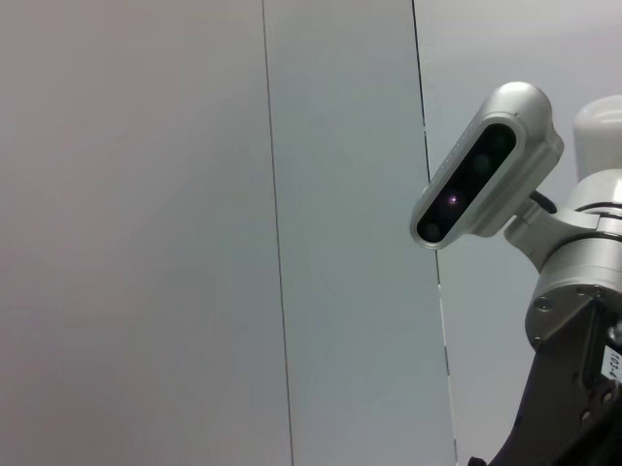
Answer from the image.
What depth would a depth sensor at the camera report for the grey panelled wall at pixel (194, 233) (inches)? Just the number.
20.8
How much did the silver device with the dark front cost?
The photo doesn't show its price, so I can't tell.
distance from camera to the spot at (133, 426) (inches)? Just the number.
17.9
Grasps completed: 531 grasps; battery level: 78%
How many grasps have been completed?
531 grasps
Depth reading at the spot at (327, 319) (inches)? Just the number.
26.8
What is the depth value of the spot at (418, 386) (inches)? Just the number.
33.2
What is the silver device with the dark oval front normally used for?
Capturing images or sensing depth
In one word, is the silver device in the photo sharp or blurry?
Sharp
